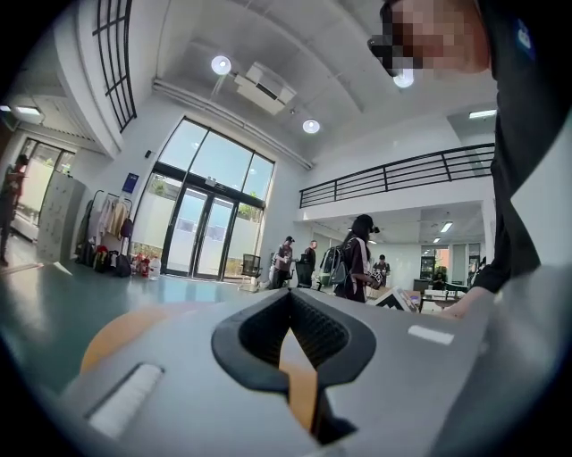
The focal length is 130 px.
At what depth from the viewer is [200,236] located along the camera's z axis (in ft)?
9.932

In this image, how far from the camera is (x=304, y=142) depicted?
15.650ft

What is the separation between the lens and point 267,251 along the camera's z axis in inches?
152.33

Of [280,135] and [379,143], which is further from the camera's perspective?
[280,135]

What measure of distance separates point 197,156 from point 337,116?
426.2 centimetres

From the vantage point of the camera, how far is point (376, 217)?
2.865m

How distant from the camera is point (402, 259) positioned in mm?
4544

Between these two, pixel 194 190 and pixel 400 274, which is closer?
pixel 194 190

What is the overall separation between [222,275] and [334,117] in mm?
5747

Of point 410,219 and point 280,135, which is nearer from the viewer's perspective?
point 410,219

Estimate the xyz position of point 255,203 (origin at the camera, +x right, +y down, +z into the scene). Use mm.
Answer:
(-961, -641, 3988)

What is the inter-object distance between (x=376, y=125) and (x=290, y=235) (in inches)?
169.82

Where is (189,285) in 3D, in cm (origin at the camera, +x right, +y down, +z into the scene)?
(-205.6, 128.8, 232.5)

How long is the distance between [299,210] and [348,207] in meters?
1.711

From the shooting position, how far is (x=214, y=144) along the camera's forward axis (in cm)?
322.9

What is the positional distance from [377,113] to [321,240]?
494.9 centimetres

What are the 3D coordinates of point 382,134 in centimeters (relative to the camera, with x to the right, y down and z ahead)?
(258.8, -243.1, 277.2)

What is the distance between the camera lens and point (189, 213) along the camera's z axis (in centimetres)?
288.4

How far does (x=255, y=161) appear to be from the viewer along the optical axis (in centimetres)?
405.2

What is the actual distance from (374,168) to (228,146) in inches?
159.05

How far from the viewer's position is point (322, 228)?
538.6 centimetres
